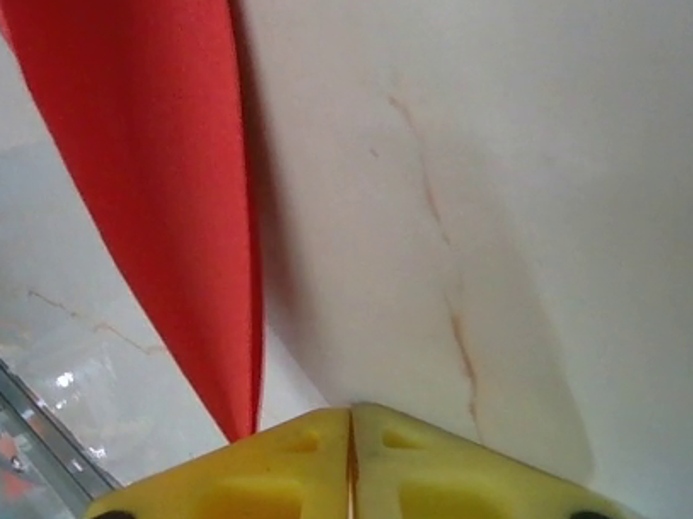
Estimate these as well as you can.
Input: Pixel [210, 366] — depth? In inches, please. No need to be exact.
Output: 4
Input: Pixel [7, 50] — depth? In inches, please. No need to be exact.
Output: 5
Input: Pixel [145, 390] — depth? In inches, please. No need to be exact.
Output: 6
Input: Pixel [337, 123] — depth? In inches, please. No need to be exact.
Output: 3
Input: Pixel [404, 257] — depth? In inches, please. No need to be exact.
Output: 3
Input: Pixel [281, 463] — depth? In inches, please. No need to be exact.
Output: 3
